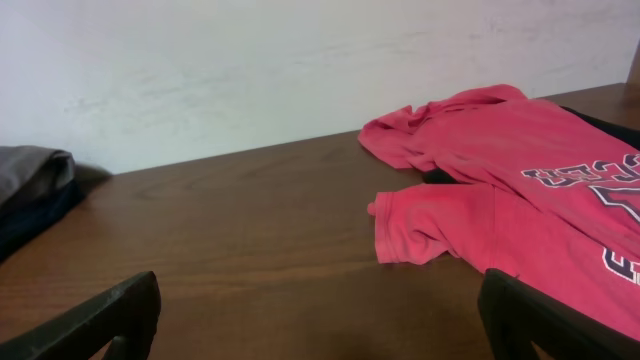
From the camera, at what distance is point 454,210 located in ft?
1.077

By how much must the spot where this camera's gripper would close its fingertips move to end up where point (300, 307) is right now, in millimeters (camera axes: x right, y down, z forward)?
(-15, 83, 200)

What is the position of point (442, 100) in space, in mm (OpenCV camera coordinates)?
(222, -139, 574)

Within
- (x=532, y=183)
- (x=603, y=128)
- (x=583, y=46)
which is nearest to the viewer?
(x=532, y=183)

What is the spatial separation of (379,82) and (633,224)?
39.5 centimetres

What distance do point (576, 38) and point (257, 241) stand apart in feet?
2.026

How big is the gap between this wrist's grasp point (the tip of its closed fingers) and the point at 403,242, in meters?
0.249

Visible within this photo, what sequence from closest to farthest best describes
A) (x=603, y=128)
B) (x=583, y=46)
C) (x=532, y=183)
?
(x=532, y=183), (x=603, y=128), (x=583, y=46)

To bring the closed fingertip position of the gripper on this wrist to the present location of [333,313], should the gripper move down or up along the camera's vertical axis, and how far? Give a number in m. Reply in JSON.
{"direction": "down", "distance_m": 0.083}

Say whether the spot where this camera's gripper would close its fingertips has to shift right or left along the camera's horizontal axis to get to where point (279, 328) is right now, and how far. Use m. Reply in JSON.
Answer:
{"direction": "left", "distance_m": 0.032}

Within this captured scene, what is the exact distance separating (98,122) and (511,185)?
2.193 feet

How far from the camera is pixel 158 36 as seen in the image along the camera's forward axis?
525 mm

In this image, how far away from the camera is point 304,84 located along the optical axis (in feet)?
1.863

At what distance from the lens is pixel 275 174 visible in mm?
523

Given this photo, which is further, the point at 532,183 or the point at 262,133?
the point at 262,133

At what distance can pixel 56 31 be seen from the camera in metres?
0.518

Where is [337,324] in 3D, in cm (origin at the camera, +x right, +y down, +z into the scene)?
(1.7, 12.3, 27.3)

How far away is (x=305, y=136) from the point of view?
0.617 meters

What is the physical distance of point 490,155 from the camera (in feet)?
1.341

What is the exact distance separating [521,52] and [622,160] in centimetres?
27.9

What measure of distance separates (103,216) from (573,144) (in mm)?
674

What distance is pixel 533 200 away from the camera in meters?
0.306

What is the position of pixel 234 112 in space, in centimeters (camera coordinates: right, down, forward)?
(-15.1, -12.1, 59.1)

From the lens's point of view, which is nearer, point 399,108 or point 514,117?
point 514,117

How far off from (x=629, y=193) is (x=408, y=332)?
0.834 feet

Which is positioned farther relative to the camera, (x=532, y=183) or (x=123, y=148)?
(x=123, y=148)

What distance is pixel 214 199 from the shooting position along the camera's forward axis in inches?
19.27
